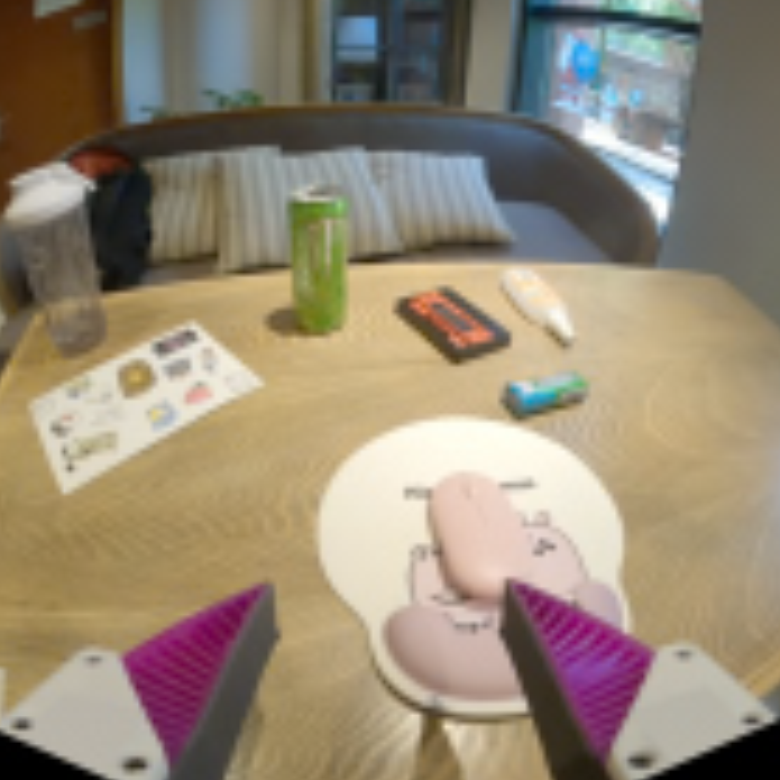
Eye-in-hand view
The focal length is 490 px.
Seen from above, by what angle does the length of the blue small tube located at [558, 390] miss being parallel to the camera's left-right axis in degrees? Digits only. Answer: 15
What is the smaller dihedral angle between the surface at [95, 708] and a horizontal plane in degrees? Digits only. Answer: 39
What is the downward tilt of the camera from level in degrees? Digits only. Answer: 40
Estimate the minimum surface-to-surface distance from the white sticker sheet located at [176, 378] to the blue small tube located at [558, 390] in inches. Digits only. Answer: 9.1
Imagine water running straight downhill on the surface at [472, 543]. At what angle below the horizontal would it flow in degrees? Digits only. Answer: 1
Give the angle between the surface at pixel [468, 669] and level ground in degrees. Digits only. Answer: 14
